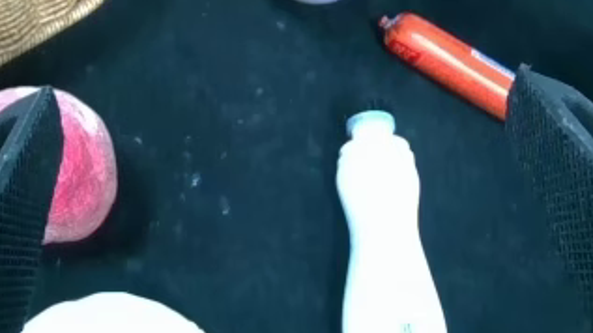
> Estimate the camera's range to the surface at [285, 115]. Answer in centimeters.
34.1
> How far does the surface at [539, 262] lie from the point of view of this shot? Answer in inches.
14.3
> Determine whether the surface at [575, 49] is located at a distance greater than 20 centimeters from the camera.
yes
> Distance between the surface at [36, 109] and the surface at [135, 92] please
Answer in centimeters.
20.9
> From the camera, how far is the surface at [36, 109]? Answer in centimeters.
10.9
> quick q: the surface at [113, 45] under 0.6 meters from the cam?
yes
